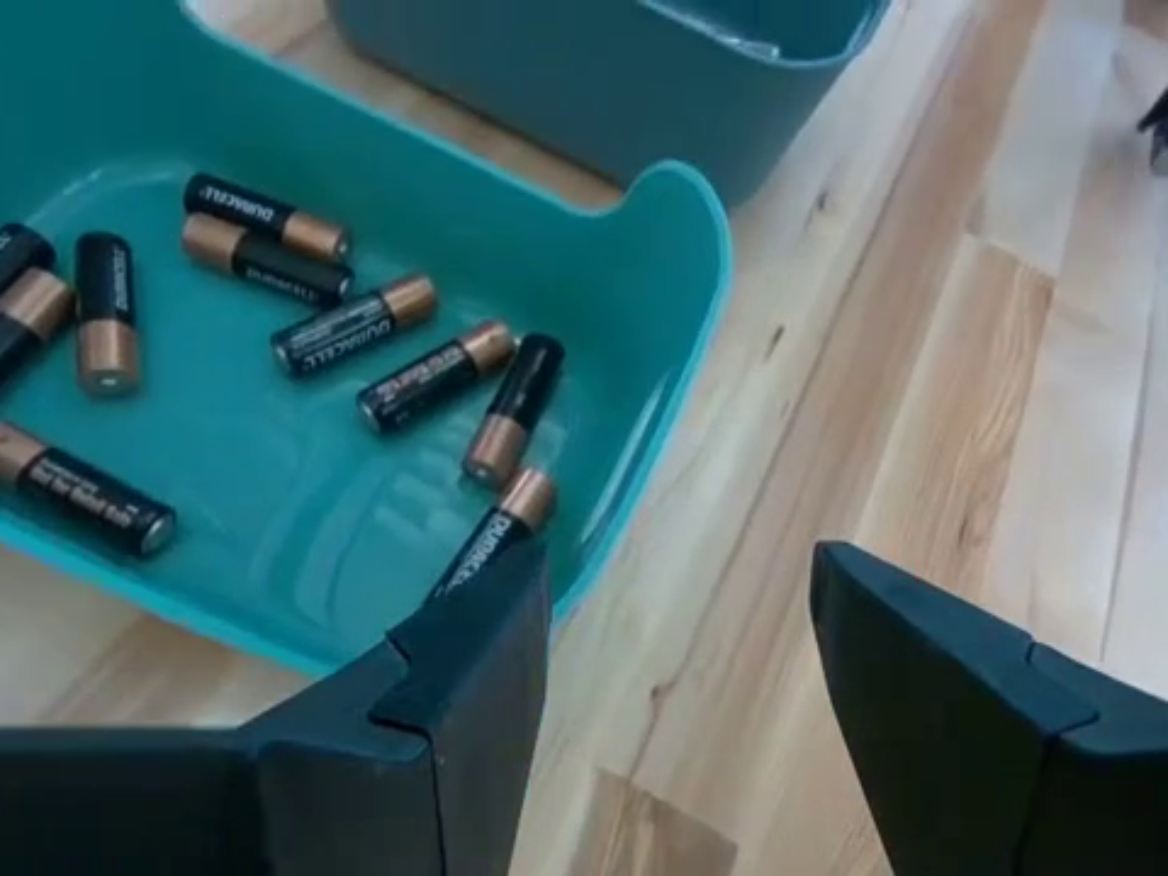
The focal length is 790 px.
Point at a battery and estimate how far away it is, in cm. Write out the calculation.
Position in the image: (319, 341)
Opposite edges: (278, 361), (433, 291)
Size in pixels = sqrt((433 - 278)^2 + (361 - 291)^2) = 170 px
Real size: about 4.9 cm
Distance from the camera = focal length * real size / size in pixels = 790 * 4.9 / 170 = 22.8 cm
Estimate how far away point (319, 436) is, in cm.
22.1
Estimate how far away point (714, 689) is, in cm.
21.7
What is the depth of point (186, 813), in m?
0.036
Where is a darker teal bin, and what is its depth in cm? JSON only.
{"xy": [633, 81], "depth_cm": 24.8}
